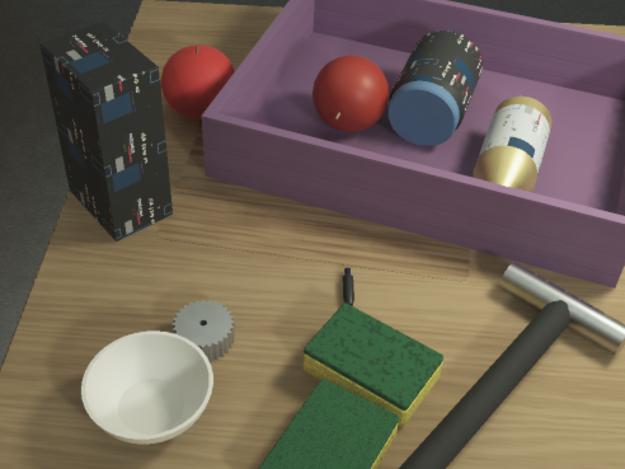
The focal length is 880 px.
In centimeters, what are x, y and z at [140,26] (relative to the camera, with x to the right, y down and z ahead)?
(-21.2, -25.6, 107.6)

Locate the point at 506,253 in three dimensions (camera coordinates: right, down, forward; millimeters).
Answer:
(176, 17, 811)

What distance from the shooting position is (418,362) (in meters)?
0.690

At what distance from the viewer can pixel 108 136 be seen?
2.394 ft

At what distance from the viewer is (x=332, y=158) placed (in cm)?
80.7

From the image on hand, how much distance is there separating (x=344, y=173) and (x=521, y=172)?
163 mm

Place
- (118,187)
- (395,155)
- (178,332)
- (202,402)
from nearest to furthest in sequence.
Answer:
1. (202,402)
2. (178,332)
3. (118,187)
4. (395,155)

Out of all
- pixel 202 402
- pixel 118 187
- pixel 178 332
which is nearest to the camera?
pixel 202 402

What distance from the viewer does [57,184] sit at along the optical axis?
7.434 ft

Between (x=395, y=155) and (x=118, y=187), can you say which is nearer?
(x=118, y=187)

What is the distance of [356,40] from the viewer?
106.0 cm

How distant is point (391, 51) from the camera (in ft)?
3.439

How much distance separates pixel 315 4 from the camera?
104.6cm

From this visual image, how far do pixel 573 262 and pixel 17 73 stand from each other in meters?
2.198

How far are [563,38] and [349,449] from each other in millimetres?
552

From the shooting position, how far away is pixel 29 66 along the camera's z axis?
2640 mm

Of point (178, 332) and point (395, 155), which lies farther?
point (395, 155)

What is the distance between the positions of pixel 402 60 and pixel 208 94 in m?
0.258

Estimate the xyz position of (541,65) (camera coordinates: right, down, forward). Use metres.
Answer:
(0.257, -0.190, 0.999)

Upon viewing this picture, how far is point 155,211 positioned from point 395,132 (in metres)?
0.276

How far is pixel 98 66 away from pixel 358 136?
311 mm

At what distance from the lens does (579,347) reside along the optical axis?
745 millimetres

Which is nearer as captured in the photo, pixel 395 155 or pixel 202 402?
pixel 202 402
